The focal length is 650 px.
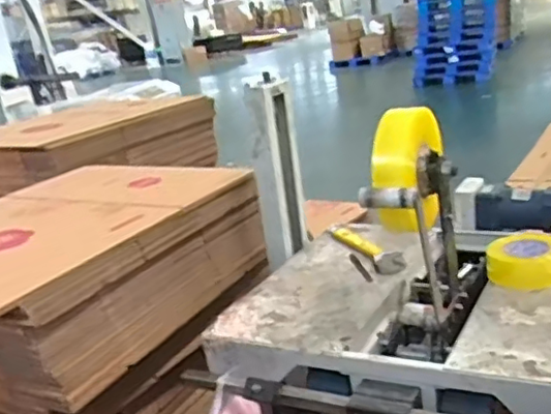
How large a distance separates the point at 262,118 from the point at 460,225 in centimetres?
48.0

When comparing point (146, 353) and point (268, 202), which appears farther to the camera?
point (268, 202)

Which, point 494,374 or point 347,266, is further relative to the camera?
point 347,266

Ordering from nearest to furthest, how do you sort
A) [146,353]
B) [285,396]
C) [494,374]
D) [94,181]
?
1. [494,374]
2. [285,396]
3. [146,353]
4. [94,181]

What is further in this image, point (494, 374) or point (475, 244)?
point (475, 244)

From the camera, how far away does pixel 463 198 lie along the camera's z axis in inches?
52.84

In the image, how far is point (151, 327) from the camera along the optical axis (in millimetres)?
1218

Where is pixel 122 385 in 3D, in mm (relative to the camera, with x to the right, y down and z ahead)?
(-285, 335, 1216)

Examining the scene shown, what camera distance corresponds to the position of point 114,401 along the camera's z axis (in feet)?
3.933

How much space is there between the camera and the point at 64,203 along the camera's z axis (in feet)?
4.776

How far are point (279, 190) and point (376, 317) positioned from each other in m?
0.375

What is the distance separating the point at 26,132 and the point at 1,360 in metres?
1.086

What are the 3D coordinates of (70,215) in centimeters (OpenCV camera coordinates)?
(-39.6, 2.1, 131.3)

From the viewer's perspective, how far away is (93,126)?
2.037 meters

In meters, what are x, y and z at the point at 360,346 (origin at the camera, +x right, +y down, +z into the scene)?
(0.133, 0.219, 0.994)

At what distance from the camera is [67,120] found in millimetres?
2052

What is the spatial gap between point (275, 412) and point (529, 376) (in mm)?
390

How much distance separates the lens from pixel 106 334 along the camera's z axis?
1.124 m

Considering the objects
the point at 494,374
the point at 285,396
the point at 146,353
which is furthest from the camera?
the point at 146,353

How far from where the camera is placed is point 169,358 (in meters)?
1.297

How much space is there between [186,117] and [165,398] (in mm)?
1039

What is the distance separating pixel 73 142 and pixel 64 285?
0.983 metres

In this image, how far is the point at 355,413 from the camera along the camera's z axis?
2.950ft
